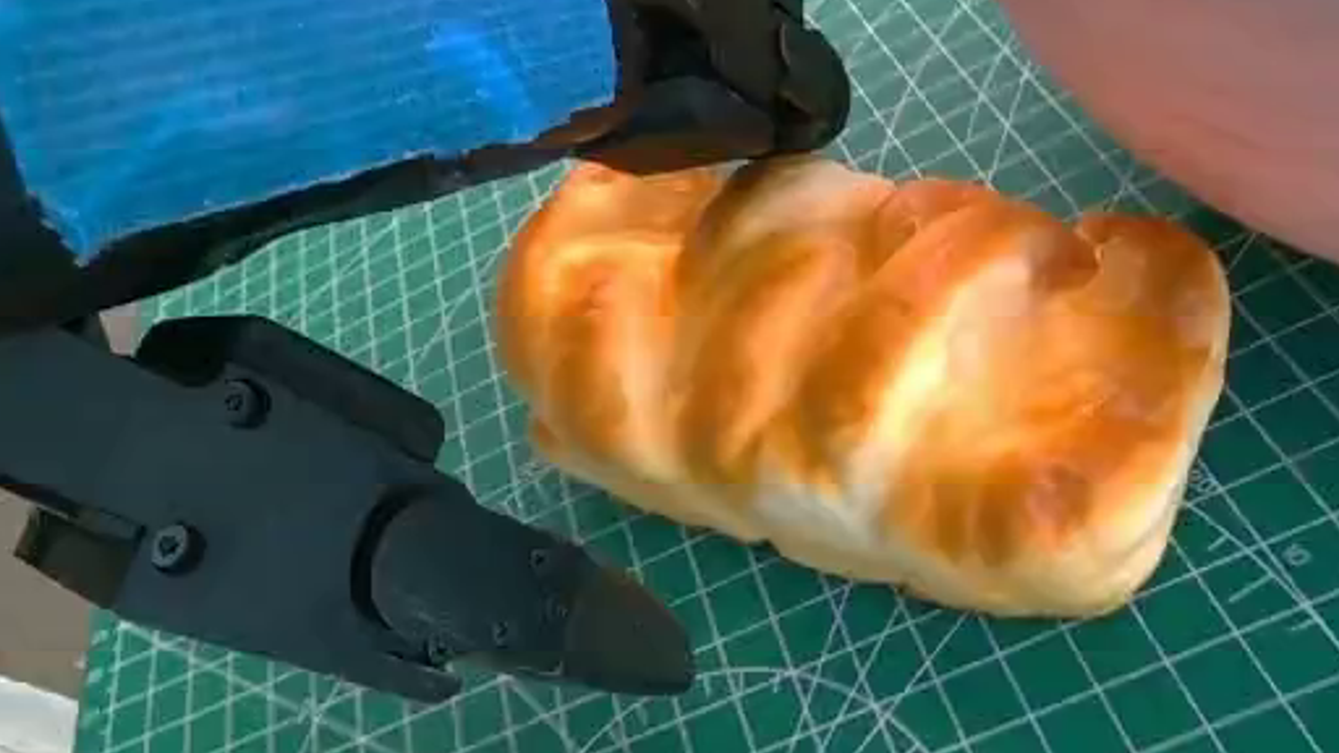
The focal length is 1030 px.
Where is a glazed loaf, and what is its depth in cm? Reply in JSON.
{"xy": [866, 375], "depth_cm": 13.8}
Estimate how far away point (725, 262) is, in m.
0.155
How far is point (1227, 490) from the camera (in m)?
0.145
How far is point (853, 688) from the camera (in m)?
0.150
